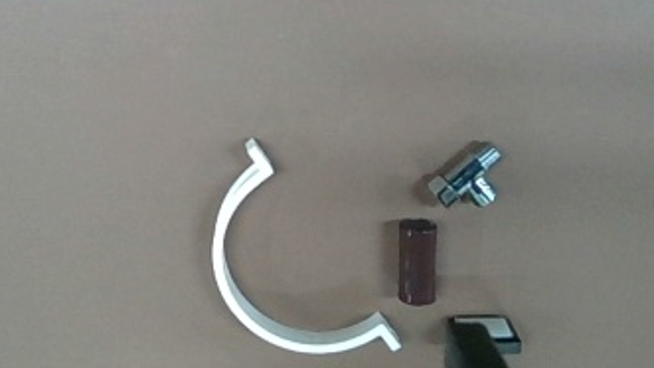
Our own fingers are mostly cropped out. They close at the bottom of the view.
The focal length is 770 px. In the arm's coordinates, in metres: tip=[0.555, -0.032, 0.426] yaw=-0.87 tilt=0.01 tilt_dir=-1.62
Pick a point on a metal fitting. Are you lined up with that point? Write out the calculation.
Metal fitting: pixel (465, 184)
Where the gripper would land: (252, 105)
Gap right in the image ≈ 0.161 m
Gap up in the image ≈ -0.062 m
Image right, in the arm's axes = (cos(yaw), sin(yaw)) = (cos(-0.87), sin(-0.87)) = (0.645, -0.764)
Image up, in the arm's axes = (-sin(yaw), cos(yaw)) = (0.764, 0.645)
Move = gap right * image right + gap up * image up = 0.161 * (0.645, -0.764) + (-0.062) * (0.764, 0.645) = (0.056, -0.163) m
New position = tip + move = (0.555, -0.032) + (0.056, -0.163) = (0.611, -0.195) m
Distance to move = sqrt(0.056^2 + (-0.163)^2) = 0.172 m
Lined up (within 0.02 m)? 0.172 >= 0.02, so no
